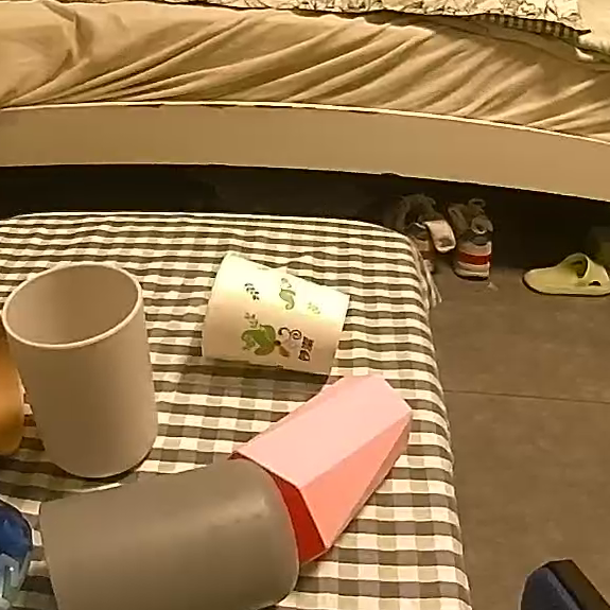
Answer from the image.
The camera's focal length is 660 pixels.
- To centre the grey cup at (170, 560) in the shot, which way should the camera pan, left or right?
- Left.
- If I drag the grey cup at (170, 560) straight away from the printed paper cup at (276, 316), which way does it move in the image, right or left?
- Left.
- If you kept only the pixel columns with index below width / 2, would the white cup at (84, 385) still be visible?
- Yes.
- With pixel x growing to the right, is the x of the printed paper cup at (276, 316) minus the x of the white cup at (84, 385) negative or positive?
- Positive.
